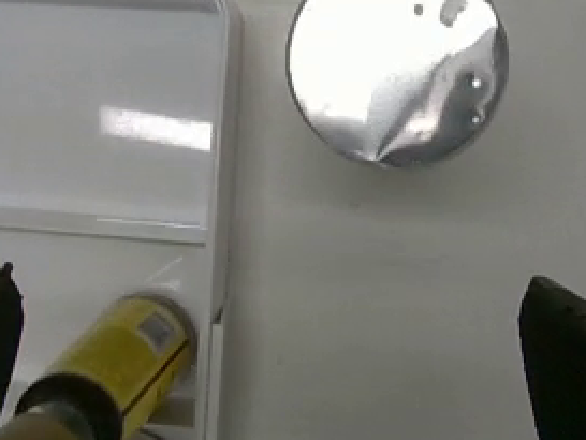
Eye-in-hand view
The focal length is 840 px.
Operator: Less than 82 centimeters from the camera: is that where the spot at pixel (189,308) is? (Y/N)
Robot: Y
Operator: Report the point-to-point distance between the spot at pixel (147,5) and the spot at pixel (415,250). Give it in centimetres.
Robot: 15.7
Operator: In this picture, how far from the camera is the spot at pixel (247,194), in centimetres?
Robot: 37.3
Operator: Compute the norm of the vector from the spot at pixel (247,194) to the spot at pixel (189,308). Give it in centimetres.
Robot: 5.7
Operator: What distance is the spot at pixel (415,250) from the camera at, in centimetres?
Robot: 37.2
